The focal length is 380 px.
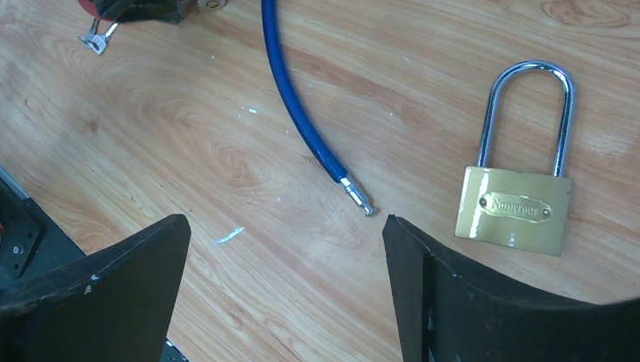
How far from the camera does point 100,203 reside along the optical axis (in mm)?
371

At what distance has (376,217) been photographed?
10.62 inches

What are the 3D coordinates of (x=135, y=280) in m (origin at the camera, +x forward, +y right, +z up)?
(0.099, -0.050, -0.027)

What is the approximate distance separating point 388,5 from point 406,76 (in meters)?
0.057

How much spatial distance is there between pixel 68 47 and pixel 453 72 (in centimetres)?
41.6

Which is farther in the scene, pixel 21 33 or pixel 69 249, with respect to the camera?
pixel 21 33

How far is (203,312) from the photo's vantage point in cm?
31.4

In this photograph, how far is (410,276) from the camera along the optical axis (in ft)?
0.373

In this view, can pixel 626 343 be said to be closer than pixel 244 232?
Yes

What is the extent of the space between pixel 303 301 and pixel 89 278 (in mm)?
216

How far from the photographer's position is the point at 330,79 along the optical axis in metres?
0.292

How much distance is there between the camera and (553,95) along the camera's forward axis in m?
0.238

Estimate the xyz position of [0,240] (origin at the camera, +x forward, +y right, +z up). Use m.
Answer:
(0.411, -0.369, -0.069)

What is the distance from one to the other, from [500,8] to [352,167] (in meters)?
0.142

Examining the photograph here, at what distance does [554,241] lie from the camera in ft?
0.718

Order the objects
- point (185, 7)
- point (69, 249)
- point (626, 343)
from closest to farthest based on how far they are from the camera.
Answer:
point (626, 343)
point (185, 7)
point (69, 249)

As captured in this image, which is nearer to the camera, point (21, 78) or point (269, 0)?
point (269, 0)

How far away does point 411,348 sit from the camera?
4.44 inches

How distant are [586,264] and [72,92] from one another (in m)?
0.487

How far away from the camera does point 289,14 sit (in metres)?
0.311

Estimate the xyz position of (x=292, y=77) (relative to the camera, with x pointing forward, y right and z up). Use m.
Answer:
(0.304, -0.022, 0.084)

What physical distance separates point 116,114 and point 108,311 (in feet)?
1.133

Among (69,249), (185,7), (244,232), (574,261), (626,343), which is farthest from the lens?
(69,249)
